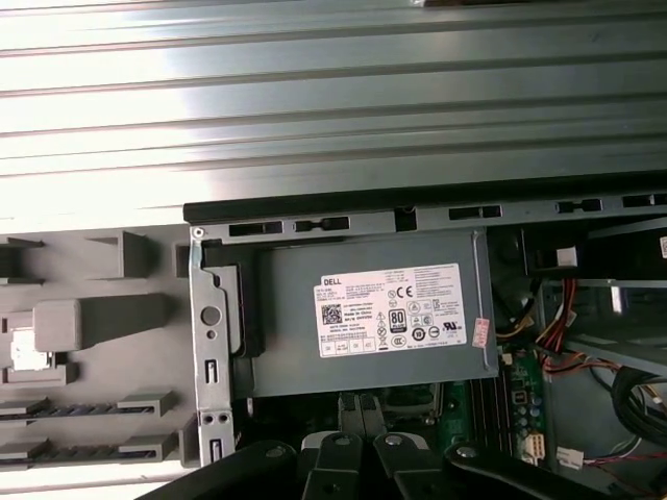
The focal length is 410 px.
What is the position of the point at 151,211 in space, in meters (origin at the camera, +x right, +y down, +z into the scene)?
(-0.168, -0.040, 0.378)

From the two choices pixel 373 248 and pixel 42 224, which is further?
pixel 42 224

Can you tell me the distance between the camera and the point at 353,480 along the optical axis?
0.091 m

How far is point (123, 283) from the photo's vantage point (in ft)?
1.201

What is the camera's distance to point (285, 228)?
20.8 cm

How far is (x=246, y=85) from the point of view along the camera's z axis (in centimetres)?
38.5

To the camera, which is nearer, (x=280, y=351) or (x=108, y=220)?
(x=280, y=351)

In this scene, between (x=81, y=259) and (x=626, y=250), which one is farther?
(x=81, y=259)

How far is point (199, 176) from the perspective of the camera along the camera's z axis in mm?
380

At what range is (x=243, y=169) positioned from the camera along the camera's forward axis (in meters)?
0.381

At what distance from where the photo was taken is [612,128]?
1.270ft

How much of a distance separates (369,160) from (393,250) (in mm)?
186

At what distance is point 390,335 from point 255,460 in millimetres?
125

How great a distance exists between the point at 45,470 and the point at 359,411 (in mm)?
371

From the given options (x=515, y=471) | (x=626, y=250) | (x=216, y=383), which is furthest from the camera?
(x=626, y=250)

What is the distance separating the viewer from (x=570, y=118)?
388 millimetres

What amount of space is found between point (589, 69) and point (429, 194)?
30.6 cm

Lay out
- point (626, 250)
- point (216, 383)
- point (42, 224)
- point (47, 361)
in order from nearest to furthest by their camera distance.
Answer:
point (216, 383), point (626, 250), point (47, 361), point (42, 224)

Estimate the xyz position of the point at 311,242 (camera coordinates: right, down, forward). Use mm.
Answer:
(-12, -7, 214)

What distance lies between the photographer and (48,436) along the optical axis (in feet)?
1.174

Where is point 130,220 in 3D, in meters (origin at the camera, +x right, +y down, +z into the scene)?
(-0.187, -0.033, 0.377)

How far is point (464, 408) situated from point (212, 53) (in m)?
0.396

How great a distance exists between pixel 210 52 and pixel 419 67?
0.199 metres
